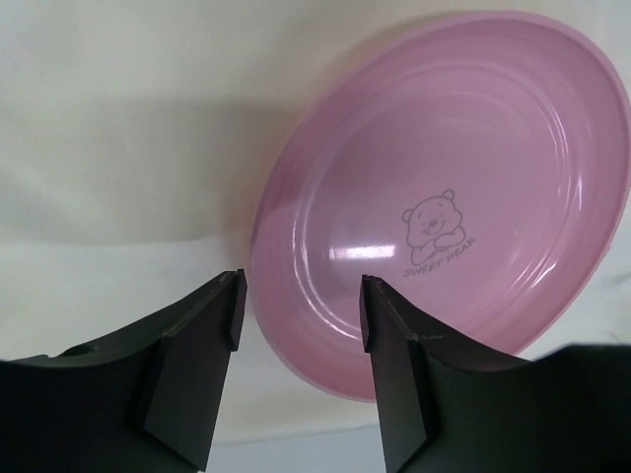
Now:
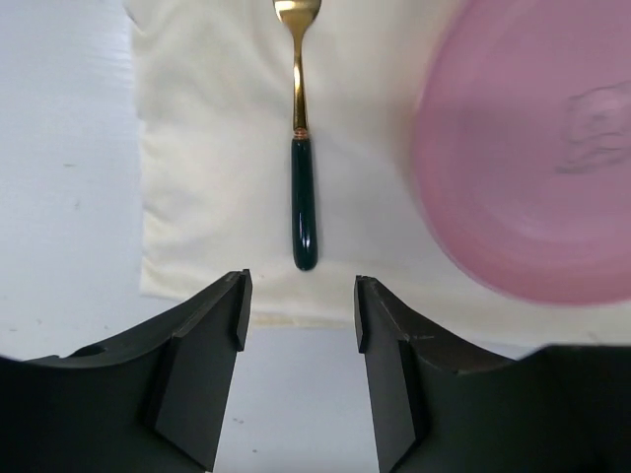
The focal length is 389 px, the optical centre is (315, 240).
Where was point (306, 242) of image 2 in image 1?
hidden
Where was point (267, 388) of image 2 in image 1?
out of view
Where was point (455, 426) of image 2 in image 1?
on the gripper
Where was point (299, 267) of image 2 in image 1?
hidden
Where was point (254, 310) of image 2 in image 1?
hidden
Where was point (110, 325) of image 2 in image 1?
out of view
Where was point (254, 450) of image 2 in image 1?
out of view
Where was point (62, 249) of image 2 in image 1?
out of view
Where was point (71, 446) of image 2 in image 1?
on the gripper
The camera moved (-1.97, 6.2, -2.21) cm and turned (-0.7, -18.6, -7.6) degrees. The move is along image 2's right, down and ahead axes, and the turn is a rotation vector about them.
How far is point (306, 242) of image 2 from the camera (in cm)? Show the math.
Same point in image 1: hidden, so can't triangulate
Estimated depth ≈ 22.8 cm
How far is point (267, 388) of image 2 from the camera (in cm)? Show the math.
Same point in image 1: out of view, so can't triangulate
Estimated depth ≈ 30.1 cm
